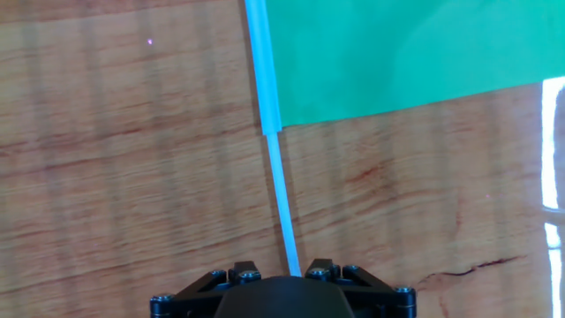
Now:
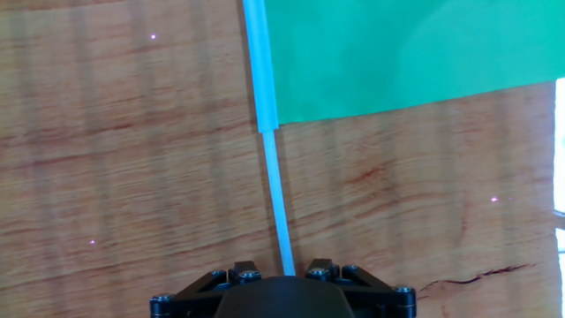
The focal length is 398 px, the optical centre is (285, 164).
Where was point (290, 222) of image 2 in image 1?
[294, 219]
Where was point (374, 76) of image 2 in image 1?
[372, 79]
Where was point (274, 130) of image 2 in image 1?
[278, 132]
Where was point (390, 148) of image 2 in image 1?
[388, 148]
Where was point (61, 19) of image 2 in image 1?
[71, 29]
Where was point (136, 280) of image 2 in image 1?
[147, 278]
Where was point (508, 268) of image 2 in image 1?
[500, 260]
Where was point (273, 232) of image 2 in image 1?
[278, 230]
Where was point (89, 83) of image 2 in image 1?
[99, 90]
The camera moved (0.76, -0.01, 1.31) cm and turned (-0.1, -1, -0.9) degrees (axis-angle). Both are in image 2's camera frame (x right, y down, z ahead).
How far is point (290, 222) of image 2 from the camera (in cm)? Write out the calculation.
In image 1: (294, 219)
Lens distortion: small
Without the rotation = (294, 219) rotated by (0.1, 1, 0.9) degrees = (300, 219)
Shift in x = 300 - 290 = 10 px
Pixels from centre = 300 - 285 = 15 px
Depth = (focal length × move right - pixels from centre × move ahead) / shift = (398 × 0.76 - 15 × 1.31) / 10 = (302.48 - 19.65) / 10 = 282.83 / 10 = 28.3 cm
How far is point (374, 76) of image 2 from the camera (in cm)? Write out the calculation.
In image 1: (372, 79)
Lens distortion: small
Without the rotation = (372, 79) rotated by (0.1, 1, 0.9) degrees = (381, 79)
Shift in x = 381 - 374 = 7 px, too small to triangulate
Estimated depth ≈ 27.4 cm
